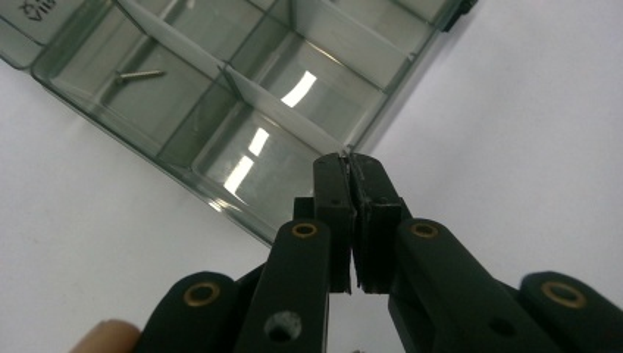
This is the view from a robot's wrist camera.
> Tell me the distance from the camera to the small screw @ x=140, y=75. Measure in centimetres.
17.2cm
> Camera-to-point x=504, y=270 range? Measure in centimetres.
17.3cm
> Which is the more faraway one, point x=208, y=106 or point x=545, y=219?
point x=545, y=219
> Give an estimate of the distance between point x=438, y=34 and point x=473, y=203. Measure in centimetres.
9.8cm
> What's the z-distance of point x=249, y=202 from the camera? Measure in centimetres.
17.0cm
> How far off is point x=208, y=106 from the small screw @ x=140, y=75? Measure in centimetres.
6.0cm
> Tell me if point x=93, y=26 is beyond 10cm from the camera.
yes
